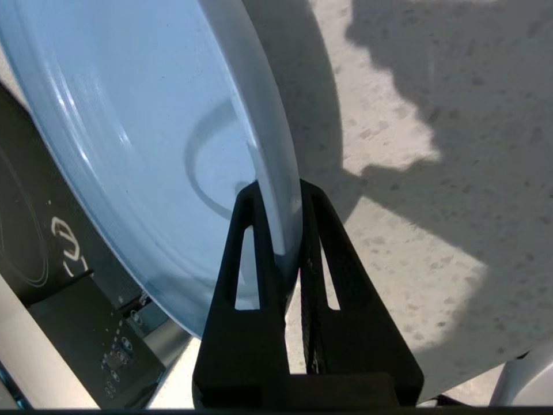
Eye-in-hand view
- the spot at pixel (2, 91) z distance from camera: 29.0 cm
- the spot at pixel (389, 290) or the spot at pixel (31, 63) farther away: The spot at pixel (31, 63)
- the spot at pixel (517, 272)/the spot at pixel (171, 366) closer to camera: The spot at pixel (517, 272)
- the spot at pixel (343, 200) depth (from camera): 14.4 cm
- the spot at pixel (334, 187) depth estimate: 14.4 cm
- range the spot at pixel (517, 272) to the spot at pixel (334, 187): 6.4 cm
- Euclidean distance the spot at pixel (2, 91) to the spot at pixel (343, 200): 30.4 cm
